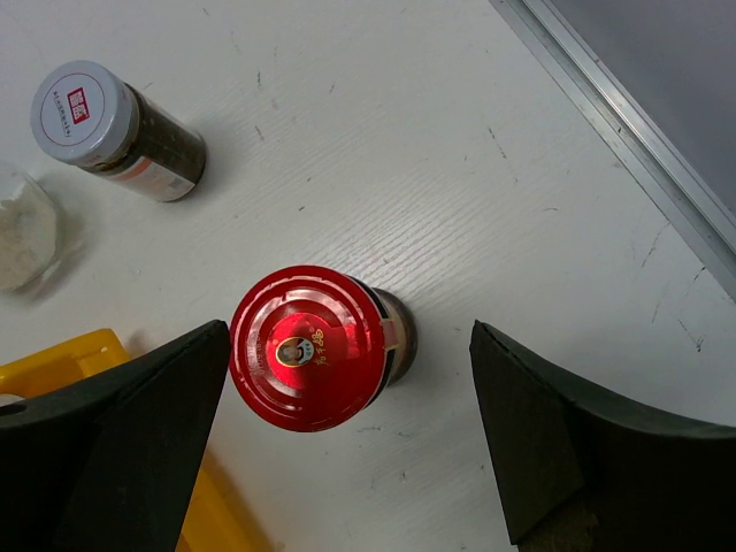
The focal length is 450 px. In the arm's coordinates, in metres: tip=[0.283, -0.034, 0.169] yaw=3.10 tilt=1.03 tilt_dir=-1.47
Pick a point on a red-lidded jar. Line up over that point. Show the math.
Red-lidded jar: at (323, 339)
Going straight down, the gripper lands at: (365, 334)
Error right in the picture ≈ -0.017 m
Error up in the picture ≈ -0.002 m
Picture right, in the arm's axes = (cos(yaw), sin(yaw)) = (cos(3.10), sin(3.10)) = (-0.999, 0.042)
Picture up, in the arm's axes = (-sin(yaw), cos(yaw)) = (-0.042, -0.999)
Move = error right × picture right + error up × picture up = -0.017 × (-0.999, 0.042) + (-0.002) × (-0.042, -0.999) = (0.017, 0.001) m
Goal = tip + move = (0.283, -0.034) + (0.017, 0.001) = (0.300, -0.033) m
Length of the move = √(0.017² + 0.001²) = 0.017 m
Lined up already (within 0.02 m)? 0.017 < 0.02, so yes
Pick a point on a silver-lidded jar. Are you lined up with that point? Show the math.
Silver-lidded jar: at (93, 121)
Going straight down, the gripper lands at: (365, 334)
Error right in the picture ≈ -0.170 m
Error up in the picture ≈ 0.121 m
Picture right, in the arm's axes = (cos(yaw), sin(yaw)) = (cos(3.10), sin(3.10)) = (-0.999, 0.042)
Picture up, in the arm's axes = (-sin(yaw), cos(yaw)) = (-0.042, -0.999)
Move = error right × picture right + error up × picture up = -0.170 × (-0.999, 0.042) + 0.121 × (-0.042, -0.999) = (0.165, -0.128) m
Goal = tip + move = (0.283, -0.034) + (0.165, -0.128) = (0.448, -0.162) m
Length of the move = √(0.165² + (-0.128)²) = 0.209 m
Lined up (within 0.02 m)? 0.209 ≥ 0.02, so no
